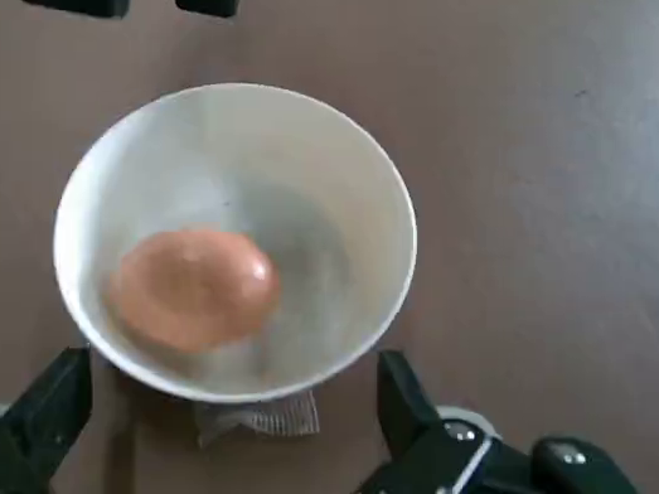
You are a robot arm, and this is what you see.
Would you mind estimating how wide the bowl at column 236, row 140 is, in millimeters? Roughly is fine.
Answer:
approx. 109 mm
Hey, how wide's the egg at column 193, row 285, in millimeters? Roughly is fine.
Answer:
approx. 42 mm
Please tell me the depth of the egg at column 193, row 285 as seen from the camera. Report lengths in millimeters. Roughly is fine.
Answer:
approx. 163 mm
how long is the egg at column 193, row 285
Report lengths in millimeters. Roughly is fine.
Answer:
approx. 60 mm
